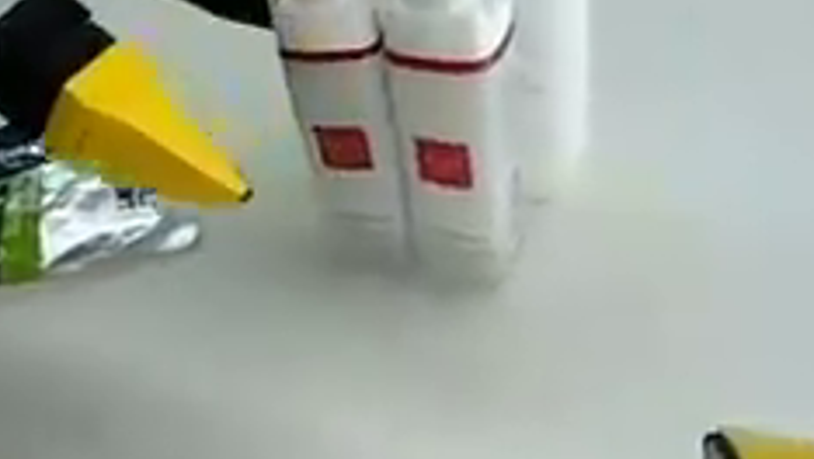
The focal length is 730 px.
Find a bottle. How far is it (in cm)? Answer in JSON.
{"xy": [443, 19], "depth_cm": 16.3}
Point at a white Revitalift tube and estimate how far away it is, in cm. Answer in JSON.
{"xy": [318, 8], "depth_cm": 17.6}
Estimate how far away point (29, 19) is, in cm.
15.4
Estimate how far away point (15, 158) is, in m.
0.319
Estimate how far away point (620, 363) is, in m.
0.180
